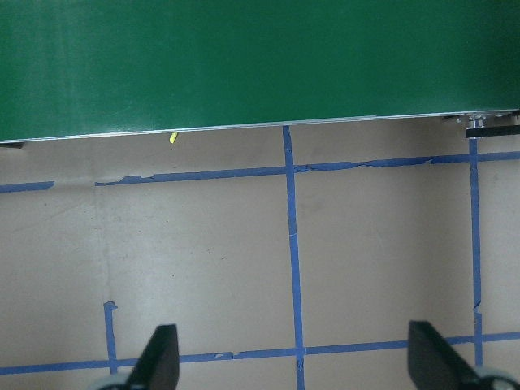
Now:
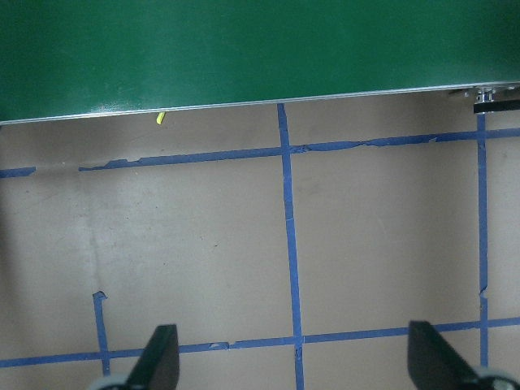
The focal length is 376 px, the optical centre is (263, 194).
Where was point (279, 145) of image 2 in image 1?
[283, 164]
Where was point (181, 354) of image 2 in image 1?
[187, 363]
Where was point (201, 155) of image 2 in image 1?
[211, 173]
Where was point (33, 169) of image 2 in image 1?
[52, 183]
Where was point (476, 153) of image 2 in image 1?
[469, 175]
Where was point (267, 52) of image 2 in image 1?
[275, 79]
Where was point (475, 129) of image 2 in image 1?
[468, 152]
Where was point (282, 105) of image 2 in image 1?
[287, 127]
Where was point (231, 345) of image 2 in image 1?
[235, 356]
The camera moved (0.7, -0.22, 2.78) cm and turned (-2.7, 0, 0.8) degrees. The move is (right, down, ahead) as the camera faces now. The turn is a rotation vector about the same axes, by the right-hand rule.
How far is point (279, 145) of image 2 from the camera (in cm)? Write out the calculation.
Same point in image 1: (283, 164)
Lens distortion: small
Without the rotation = (283, 164) rotated by (2.7, 0, -0.8) degrees = (283, 146)
Shift in x = 283 - 279 = 4 px, too small to triangulate
Estimated depth ≈ 45.8 cm
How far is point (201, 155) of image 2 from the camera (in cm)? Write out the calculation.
Same point in image 1: (211, 173)
Lens distortion: small
Without the rotation = (211, 173) rotated by (2.7, 0, -0.8) degrees = (210, 156)
Shift in x = 210 - 201 = 9 px, too small to triangulate
Estimated depth ≈ 45.8 cm
